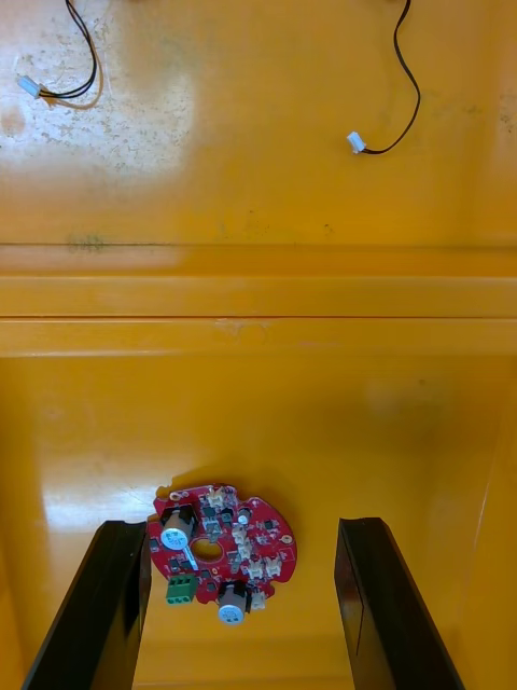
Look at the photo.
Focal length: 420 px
viewer distance to the circuit board at (x=221, y=544) (mm) ... 250
viewer distance to the surface at (x=51, y=24) (mm) ... 178
viewer distance to the surface at (x=197, y=466) (mm) ... 247
viewer distance to the surface at (x=407, y=339) (mm) ... 159
viewer distance to the surface at (x=458, y=564) (mm) ... 278
